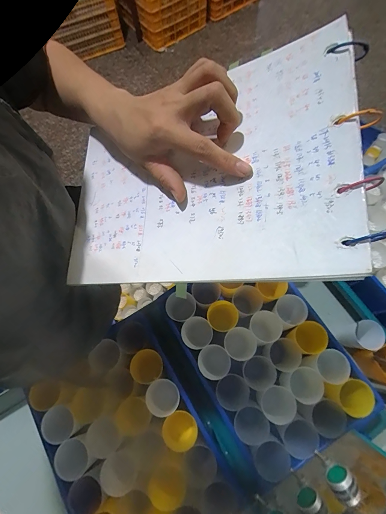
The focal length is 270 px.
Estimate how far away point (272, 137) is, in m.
0.25
